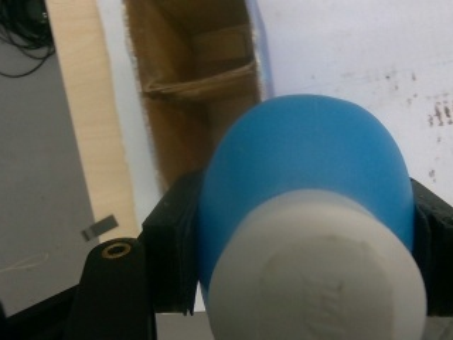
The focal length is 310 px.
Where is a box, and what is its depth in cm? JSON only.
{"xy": [197, 37], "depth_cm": 39.4}
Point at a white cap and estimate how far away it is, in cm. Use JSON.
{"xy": [317, 276], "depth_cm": 5.5}
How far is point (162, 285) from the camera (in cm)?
7.5
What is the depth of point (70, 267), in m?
1.139
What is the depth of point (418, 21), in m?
0.372
